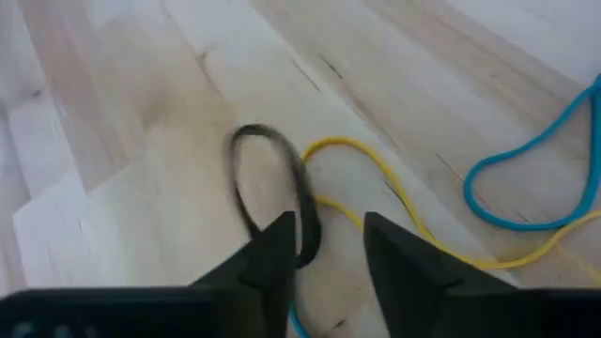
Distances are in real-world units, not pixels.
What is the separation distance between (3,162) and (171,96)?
0.11 meters

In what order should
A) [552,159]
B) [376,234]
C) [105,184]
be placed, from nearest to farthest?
[376,234], [552,159], [105,184]

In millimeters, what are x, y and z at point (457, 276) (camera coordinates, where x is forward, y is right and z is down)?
(62, 32, 22)

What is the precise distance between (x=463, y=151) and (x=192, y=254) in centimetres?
12.3

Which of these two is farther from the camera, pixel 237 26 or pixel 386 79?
pixel 237 26

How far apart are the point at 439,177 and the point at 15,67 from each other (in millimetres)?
281

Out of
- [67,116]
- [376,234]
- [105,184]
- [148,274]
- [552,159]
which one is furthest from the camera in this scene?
[67,116]

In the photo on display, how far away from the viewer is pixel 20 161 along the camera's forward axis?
0.18 m

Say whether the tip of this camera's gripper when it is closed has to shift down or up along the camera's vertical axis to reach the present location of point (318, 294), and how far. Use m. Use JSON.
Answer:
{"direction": "down", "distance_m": 0.028}

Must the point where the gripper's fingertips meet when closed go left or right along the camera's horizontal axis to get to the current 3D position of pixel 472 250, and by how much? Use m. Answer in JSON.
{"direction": "right", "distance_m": 0.051}

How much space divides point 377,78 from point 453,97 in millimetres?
34

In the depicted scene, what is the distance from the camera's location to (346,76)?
0.15 meters

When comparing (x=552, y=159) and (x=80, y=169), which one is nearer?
(x=552, y=159)

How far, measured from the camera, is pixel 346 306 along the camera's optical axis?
0.370 ft

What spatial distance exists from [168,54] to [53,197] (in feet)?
0.33

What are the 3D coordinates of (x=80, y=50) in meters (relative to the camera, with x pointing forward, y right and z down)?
(0.202, -0.149, -0.082)

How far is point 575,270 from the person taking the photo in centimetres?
10.0

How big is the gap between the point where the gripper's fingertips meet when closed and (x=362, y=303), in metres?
0.03

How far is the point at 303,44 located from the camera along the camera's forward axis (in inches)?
6.29

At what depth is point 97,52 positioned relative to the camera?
19.7cm

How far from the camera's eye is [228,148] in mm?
149

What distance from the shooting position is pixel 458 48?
13.8 centimetres

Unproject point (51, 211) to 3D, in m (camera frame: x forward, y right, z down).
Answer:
(0.160, -0.134, 0.021)

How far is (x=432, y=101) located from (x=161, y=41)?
0.16m

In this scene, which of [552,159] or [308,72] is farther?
[308,72]

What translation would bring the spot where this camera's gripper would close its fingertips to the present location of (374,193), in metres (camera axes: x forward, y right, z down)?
(0.015, 0.019, -0.010)

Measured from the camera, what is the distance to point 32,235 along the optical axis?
158 millimetres
